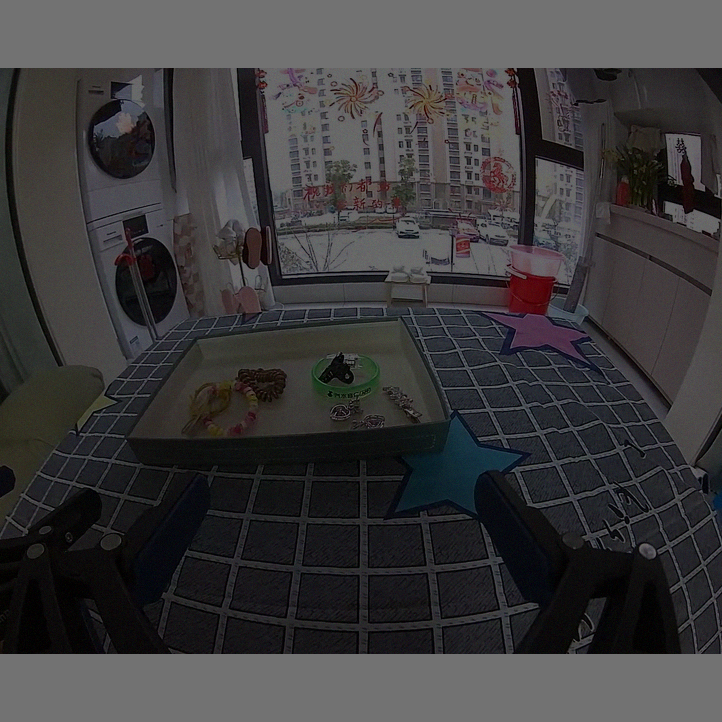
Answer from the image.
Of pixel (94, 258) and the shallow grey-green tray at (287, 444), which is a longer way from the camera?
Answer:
From the camera's viewpoint, the farther of pixel (94, 258) and the shallow grey-green tray at (287, 444) is pixel (94, 258).
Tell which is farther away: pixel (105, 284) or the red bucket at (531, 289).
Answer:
Of the two, pixel (105, 284) and the red bucket at (531, 289), the farther is the red bucket at (531, 289).
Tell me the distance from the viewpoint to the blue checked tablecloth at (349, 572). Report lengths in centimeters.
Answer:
From the viewpoint of this photo, the blue checked tablecloth at (349, 572) is 16.6 centimeters away.
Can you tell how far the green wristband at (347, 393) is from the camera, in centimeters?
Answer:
Seen from the camera, the green wristband at (347, 393) lies at a depth of 31.2 centimeters.
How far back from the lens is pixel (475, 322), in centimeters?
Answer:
From the lens, pixel (475, 322) is about 47.9 centimeters away.
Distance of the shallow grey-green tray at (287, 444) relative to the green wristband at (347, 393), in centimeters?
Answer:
The distance separating the green wristband at (347, 393) and the shallow grey-green tray at (287, 444) is roughly 9.5 centimeters.
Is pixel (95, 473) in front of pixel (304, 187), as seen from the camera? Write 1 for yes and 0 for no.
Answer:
1
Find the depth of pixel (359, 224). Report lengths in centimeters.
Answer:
The distance between the lens and pixel (359, 224) is 196.5 centimeters.
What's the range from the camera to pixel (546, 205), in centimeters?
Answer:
Pixel (546, 205) appears at a camera distance of 168.2 centimeters.
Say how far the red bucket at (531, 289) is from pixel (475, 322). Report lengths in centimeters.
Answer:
Between the red bucket at (531, 289) and pixel (475, 322), the distance is 151.0 centimeters.
